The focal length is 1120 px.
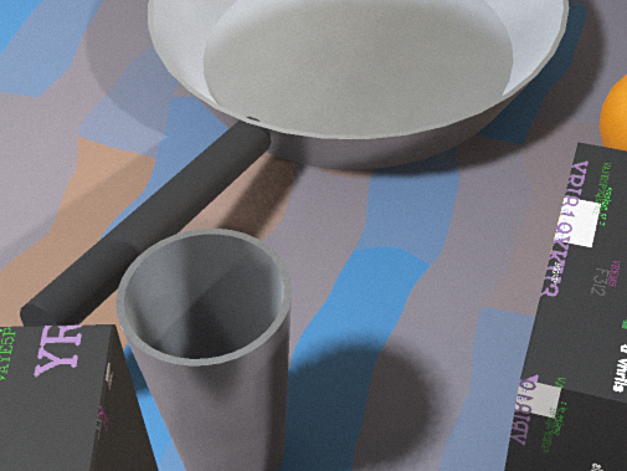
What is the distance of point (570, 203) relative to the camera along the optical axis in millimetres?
358

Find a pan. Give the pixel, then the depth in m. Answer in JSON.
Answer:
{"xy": [330, 54], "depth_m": 0.678}

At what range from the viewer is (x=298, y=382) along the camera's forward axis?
524 mm

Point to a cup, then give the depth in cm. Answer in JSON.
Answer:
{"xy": [212, 317], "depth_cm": 46.9}

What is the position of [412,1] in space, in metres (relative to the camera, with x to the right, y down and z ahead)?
(0.062, -0.146, 0.708)

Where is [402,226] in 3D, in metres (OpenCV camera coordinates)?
(0.047, -0.005, 0.587)

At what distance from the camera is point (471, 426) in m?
0.503

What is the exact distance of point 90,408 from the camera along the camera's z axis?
271mm

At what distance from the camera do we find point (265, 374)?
0.418 meters

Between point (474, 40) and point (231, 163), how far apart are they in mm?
201

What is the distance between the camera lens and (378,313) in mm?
549

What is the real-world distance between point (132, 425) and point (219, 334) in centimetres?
17.2

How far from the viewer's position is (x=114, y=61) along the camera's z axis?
68.8cm

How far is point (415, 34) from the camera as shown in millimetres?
687
